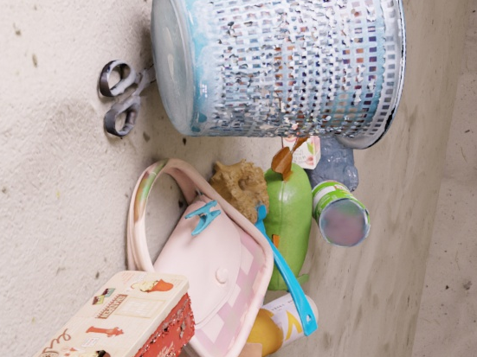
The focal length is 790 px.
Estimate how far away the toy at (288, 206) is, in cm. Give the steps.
Opposite edges: (287, 144), (287, 289)
Physical span parallel to the image plane ≈ 21.2 cm
Span in the image = 289 - 144 = 145 px
Depth = focal length · physical span / span in the image = 790 · 21.2 / 145 = 115.5 cm
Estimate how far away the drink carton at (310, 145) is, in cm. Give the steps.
Opposite edges: (283, 137), (314, 168)
Physical span parallel to the image plane ≈ 6.9 cm
Span in the image = √((314 - 283)² + (168 - 137)²) = 44 px
Depth = focal length · physical span / span in the image = 790 · 6.9 / 44 = 123.9 cm
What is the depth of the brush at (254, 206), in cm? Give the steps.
Opposite edges: (216, 163), (317, 328)
Physical span parallel to the image plane ≈ 24.9 cm
Span in the image = √((317 - 216)² + (328 - 163)²) = 193 px
Depth = focal length · physical span / span in the image = 790 · 24.9 / 193 = 101.9 cm
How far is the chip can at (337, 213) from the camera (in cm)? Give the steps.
Opposite edges: (340, 183), (340, 246)
Physical span parallel to the image plane ≈ 9.3 cm
Span in the image = 246 - 183 = 63 px
Depth = focal length · physical span / span in the image = 790 · 9.3 / 63 = 116.6 cm
